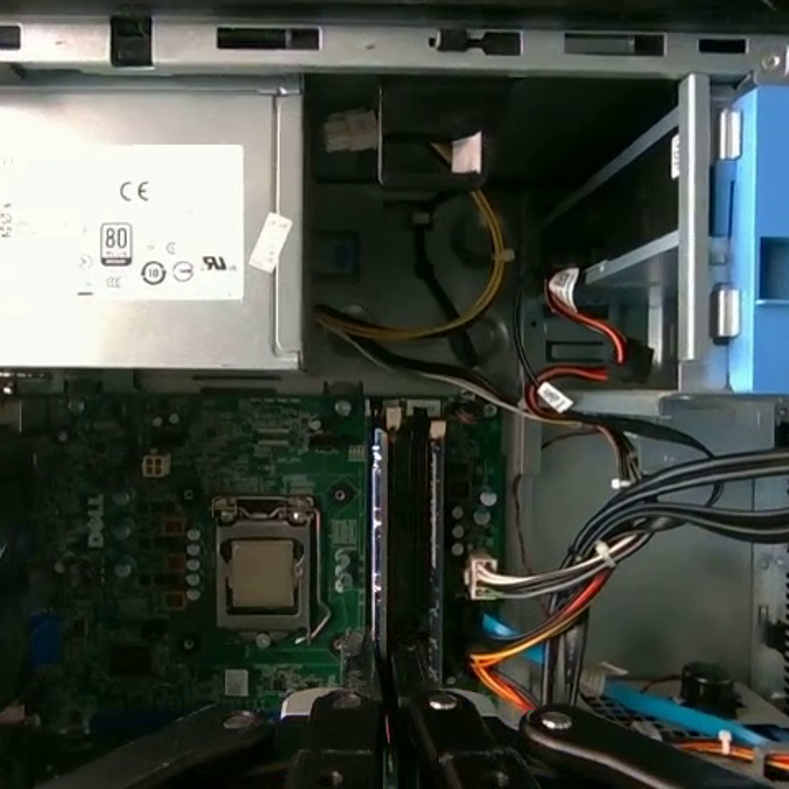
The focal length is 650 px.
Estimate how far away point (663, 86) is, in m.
0.179
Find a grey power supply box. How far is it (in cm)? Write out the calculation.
Location: (92, 222)
Opposite edges: (67, 83), (67, 367)
Size in pixels = 367 - 83 = 284 px
True size: about 7.8 cm
Depth = focal length * true size / size in pixels = 650 * 7.8 / 284 = 17.9 cm
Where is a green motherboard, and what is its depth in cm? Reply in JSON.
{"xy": [199, 576], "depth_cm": 32.0}
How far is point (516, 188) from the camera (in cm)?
32.3
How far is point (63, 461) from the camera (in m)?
0.322
